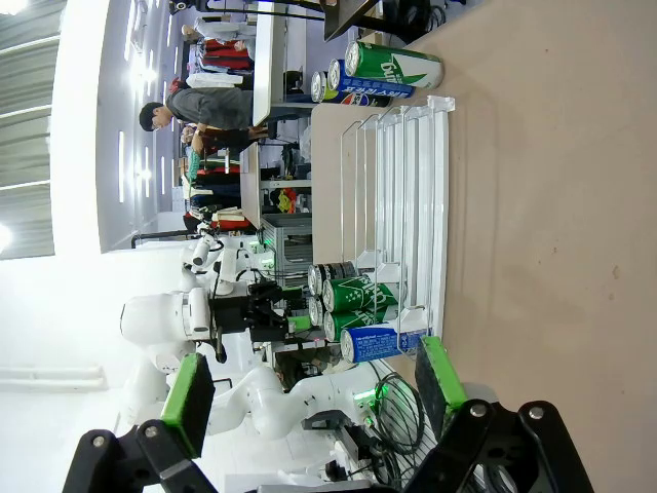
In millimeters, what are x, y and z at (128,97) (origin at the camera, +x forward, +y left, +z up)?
(3945, 2517, 1984)

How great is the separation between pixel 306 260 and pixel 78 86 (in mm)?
2960

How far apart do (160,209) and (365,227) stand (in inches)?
229.20

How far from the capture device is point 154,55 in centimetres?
461.6

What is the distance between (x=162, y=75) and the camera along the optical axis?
5.079 m

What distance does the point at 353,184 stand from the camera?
0.828 meters

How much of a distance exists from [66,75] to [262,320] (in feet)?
12.794

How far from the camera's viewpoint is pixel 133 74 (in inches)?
156.52

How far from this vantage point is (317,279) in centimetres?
64.2

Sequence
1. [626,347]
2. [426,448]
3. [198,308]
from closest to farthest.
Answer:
[626,347] < [198,308] < [426,448]

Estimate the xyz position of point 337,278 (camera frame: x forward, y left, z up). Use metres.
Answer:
(0.598, -0.013, -0.039)

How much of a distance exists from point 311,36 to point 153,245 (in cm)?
287.2

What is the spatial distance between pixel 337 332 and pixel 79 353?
415.6cm

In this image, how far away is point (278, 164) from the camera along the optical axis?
4539 mm

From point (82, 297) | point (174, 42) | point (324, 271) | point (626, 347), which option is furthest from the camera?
point (174, 42)

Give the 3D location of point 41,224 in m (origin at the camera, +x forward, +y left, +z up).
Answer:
(3.088, 3.010, 0.318)

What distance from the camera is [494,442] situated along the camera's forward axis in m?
0.091

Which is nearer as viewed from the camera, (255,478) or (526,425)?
(526,425)

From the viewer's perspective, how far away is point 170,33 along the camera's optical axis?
5.049 meters

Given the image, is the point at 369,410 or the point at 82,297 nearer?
the point at 369,410

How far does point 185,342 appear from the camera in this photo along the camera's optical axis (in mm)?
611

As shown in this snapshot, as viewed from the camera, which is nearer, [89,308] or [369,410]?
[369,410]

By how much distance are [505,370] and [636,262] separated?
0.220 m
